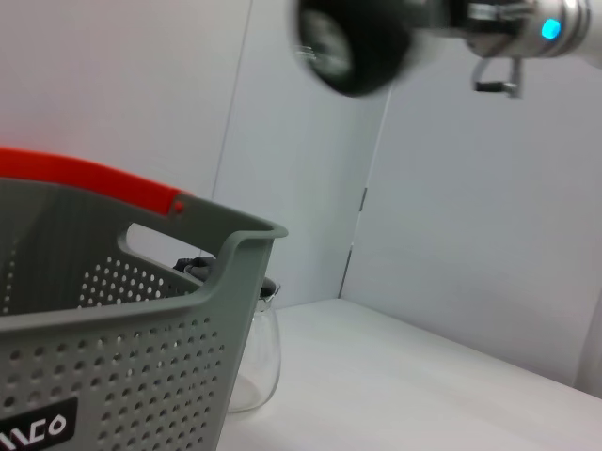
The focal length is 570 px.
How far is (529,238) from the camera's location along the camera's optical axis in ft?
2.96

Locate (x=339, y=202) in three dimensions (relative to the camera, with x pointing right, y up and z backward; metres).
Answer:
(0.074, 0.046, -0.963)

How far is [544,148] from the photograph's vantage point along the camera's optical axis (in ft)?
2.94

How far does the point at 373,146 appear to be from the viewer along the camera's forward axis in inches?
40.11

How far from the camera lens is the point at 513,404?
72.4 cm

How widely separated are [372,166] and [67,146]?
620mm

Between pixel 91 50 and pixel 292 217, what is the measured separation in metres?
0.41

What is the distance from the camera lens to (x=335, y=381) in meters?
0.66

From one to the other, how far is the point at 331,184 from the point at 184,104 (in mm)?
364

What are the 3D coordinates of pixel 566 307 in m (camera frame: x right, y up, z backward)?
(0.410, -0.119, -0.875)

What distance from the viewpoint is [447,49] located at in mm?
975

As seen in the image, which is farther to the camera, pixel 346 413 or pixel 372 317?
pixel 372 317

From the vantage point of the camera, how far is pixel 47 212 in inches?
19.26

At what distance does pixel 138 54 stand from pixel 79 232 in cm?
18.2

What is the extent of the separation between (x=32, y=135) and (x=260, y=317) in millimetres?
249

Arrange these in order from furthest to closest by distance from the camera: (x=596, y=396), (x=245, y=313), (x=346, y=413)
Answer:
(x=596, y=396), (x=346, y=413), (x=245, y=313)

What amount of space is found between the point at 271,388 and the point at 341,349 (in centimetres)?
23.7

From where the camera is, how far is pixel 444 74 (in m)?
0.98

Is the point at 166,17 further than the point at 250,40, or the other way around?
the point at 250,40

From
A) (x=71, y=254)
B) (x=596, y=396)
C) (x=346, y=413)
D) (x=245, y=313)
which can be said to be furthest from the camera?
(x=596, y=396)

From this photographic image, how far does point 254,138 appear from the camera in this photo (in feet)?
2.40

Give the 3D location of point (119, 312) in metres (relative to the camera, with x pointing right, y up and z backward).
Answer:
(-0.080, -0.038, -0.262)
